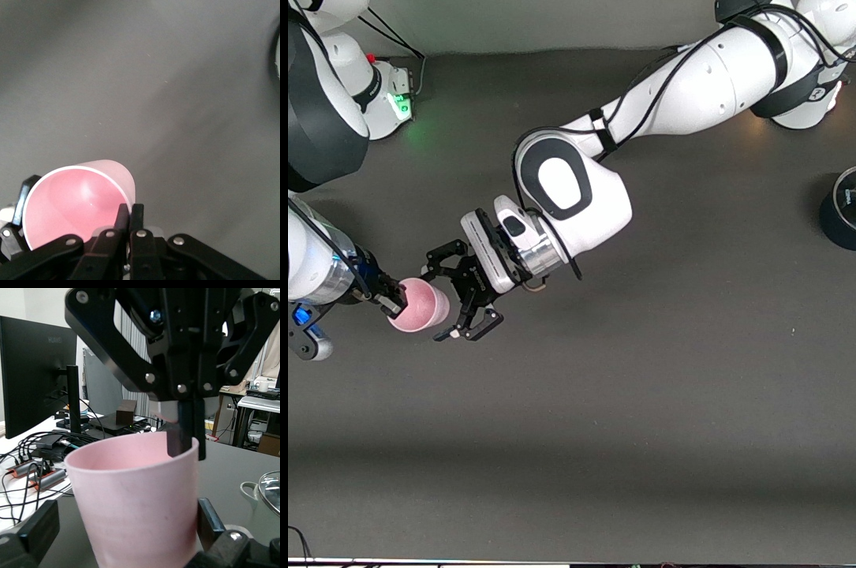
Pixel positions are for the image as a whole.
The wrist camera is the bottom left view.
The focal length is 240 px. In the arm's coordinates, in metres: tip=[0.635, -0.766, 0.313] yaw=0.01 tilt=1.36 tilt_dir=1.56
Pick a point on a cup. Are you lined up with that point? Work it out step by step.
Cup: at (135, 502)
Spot straight below the gripper: (128, 513)
Offset right in the picture ≈ 0.004 m
Offset up in the picture ≈ -0.046 m (measured parallel to the ground, though from here the point appears above the landing spot)
Picture right, in the arm's axes = (cos(yaw), sin(yaw)) = (cos(0.01), sin(0.01)) = (1.000, 0.010)
Picture up, in the arm's axes = (-sin(yaw), cos(yaw)) = (-0.010, 1.000)
Move = offset right × picture right + offset up × picture up = 0.004 × (1.000, 0.010) + (-0.046) × (-0.010, 1.000) = (0.004, -0.046) m
Goal = tip + move = (0.635, -0.766) + (0.004, -0.046) = (0.639, -0.812) m
Distance to move = √(0.004² + (-0.046)²) = 0.046 m
Lined up (within 0.02 m)? 0.046 ≥ 0.02, so no
